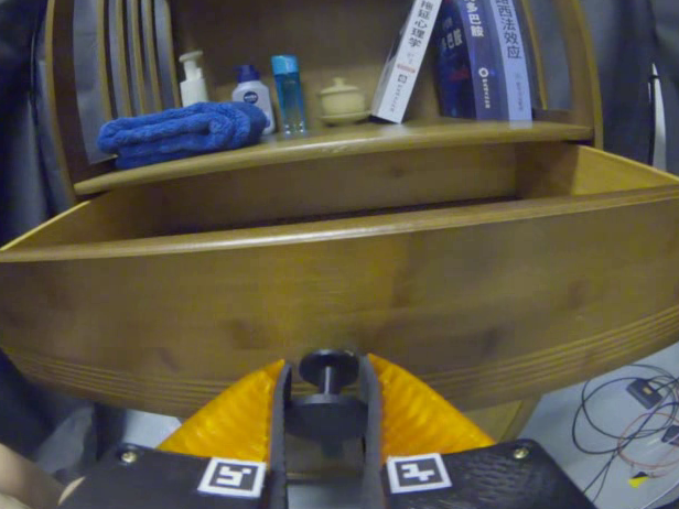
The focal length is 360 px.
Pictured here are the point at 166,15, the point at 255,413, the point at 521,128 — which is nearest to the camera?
the point at 255,413

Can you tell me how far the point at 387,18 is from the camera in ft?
1.667

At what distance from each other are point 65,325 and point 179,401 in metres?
0.078

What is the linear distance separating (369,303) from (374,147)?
0.190 m

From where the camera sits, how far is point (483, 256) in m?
0.132

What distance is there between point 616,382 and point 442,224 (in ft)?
3.377

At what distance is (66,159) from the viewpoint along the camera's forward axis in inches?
11.29

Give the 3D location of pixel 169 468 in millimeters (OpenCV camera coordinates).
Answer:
(-39, 59, 63)

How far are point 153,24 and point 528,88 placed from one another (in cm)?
58.3

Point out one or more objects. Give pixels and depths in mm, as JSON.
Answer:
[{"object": "books", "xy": [476, 43], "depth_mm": 354}, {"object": "knob", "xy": [327, 367], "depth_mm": 138}, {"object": "drawer", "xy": [364, 282], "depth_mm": 136}, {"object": "towel", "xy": [183, 133], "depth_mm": 332}]

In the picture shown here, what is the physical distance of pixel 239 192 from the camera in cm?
43.3

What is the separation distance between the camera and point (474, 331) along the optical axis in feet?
0.482

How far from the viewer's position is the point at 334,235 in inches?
5.10

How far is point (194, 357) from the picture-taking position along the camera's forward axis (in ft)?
0.502

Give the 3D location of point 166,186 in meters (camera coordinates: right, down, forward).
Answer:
(-0.225, -0.098, 0.424)

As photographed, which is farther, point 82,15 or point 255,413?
point 82,15

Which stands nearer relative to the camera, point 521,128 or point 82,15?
point 521,128

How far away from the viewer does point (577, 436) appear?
2.025ft
